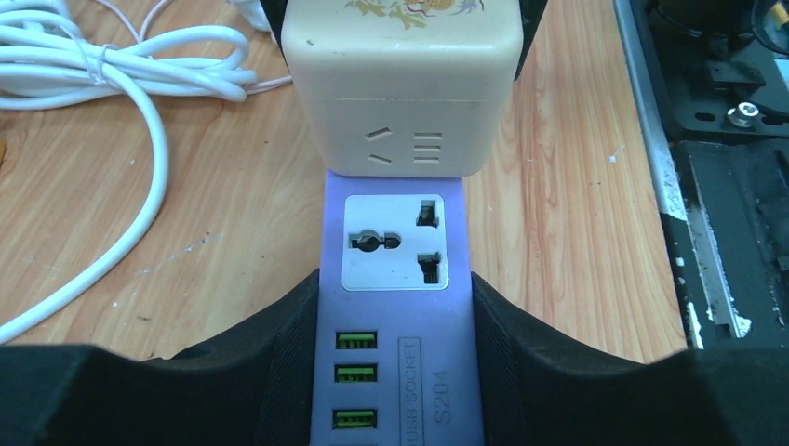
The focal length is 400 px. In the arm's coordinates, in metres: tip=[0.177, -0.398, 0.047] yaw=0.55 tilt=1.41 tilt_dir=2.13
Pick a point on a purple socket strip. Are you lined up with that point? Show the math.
Purple socket strip: pixel (420, 397)
Where the gripper would land if lowered vertically: (399, 277)
Gap right in the picture ≈ 0.007 m
Gap up in the picture ≈ -0.043 m
Picture right, in the arm's axes = (cos(yaw), sin(yaw)) = (cos(0.55), sin(0.55)) = (0.853, 0.523)
Picture up, in the arm's axes = (-sin(yaw), cos(yaw)) = (-0.523, 0.853)
Move = gap right × picture right + gap up × picture up = 0.007 × (0.853, 0.523) + (-0.043) × (-0.523, 0.853) = (0.028, -0.033) m
Target = tip + move = (0.177, -0.398) + (0.028, -0.033) = (0.205, -0.431) m
Length of the move = √(0.028² + (-0.033)²) = 0.043 m
Lined up (within 0.02 m)? 0.043 ≥ 0.02, so no
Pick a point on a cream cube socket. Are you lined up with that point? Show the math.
Cream cube socket: pixel (404, 64)
Where the gripper would land if lowered vertically: (399, 277)
Gap right in the picture ≈ 0.005 m
Gap up in the picture ≈ 0.014 m
Picture right, in the arm's axes = (cos(yaw), sin(yaw)) = (cos(0.55), sin(0.55)) = (0.853, 0.523)
Picture up, in the arm's axes = (-sin(yaw), cos(yaw)) = (-0.523, 0.853)
Move = gap right × picture right + gap up × picture up = 0.005 × (0.853, 0.523) + 0.014 × (-0.523, 0.853) = (-0.003, 0.015) m
Target = tip + move = (0.177, -0.398) + (-0.003, 0.015) = (0.174, -0.383) m
Length of the move = √((-0.003)² + 0.015²) = 0.015 m
Lined up (within 0.02 m)? 0.015 < 0.02, so yes
